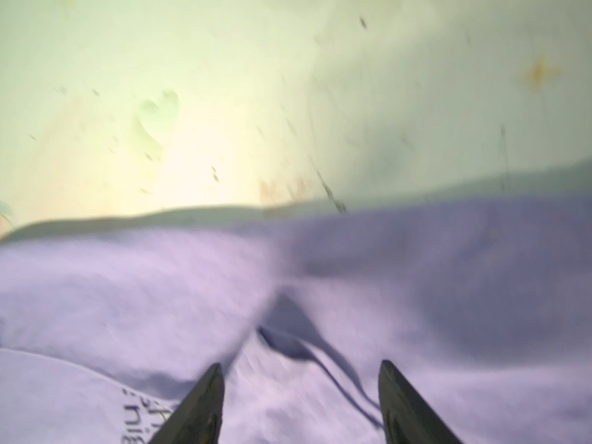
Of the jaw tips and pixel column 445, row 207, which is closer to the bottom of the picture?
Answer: The jaw tips.
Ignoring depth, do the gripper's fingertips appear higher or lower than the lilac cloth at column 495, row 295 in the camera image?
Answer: Lower.
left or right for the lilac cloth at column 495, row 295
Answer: Right.
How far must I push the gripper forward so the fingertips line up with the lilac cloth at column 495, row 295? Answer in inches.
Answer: 1.1 inches.
